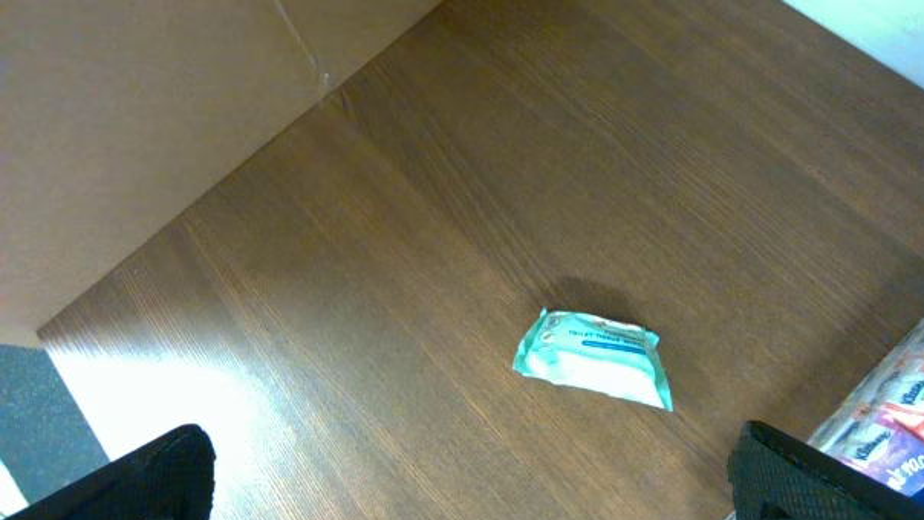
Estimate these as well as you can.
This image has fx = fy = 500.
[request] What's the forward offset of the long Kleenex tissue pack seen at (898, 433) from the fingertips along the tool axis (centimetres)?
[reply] 18.8 cm
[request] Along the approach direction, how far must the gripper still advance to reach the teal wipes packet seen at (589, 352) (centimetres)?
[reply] 25.4 cm
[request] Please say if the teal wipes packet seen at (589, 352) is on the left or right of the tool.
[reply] right
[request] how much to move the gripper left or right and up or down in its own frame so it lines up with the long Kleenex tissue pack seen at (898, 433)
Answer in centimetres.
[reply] right: 28.3 cm; down: 17.5 cm
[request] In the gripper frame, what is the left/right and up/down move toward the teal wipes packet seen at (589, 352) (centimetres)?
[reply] right: 7.8 cm; down: 15.3 cm
